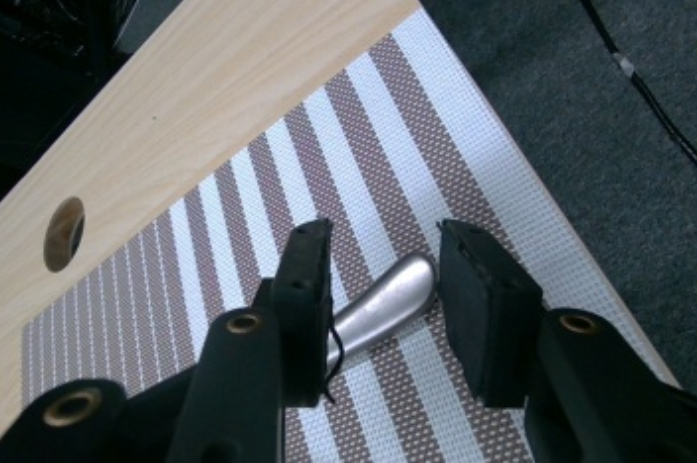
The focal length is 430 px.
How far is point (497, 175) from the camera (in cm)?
13.2
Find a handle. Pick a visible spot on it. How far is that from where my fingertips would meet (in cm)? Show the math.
Where the fingertips would meet: at (381, 250), depth ≈ 11.2 cm
Handle: at (391, 295), depth ≈ 13.5 cm
Forward = object depth - fingertip depth = 13.5 - 11.2 = 2.3 cm
Right of the fingertips ≈ 0.5 cm
Down from the fingertips ≈ 1.6 cm
Total distance = sqrt(forward^2 + right^2 + down^2) = sqrt(2.3^2 + 0.5^2 + 1.6^2) = 2.8 cm
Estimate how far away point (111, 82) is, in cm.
28.8
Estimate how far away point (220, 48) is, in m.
0.227
